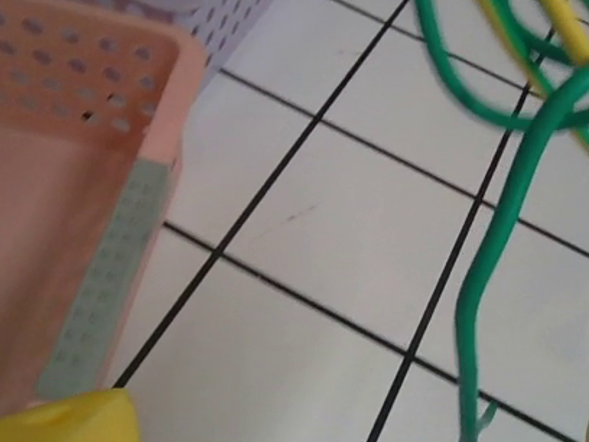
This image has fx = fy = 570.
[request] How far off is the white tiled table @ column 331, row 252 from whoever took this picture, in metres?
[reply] 0.277
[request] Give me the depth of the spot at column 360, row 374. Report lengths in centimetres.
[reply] 24.7
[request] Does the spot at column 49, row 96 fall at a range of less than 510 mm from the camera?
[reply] yes
